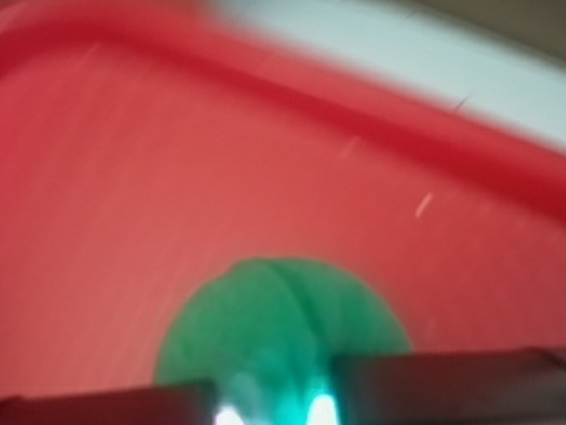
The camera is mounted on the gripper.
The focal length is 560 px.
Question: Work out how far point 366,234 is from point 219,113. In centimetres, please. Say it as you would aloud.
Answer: Six centimetres

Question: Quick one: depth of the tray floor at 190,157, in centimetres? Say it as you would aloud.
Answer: Eighteen centimetres

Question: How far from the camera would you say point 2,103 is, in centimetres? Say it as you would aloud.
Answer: Eighteen centimetres

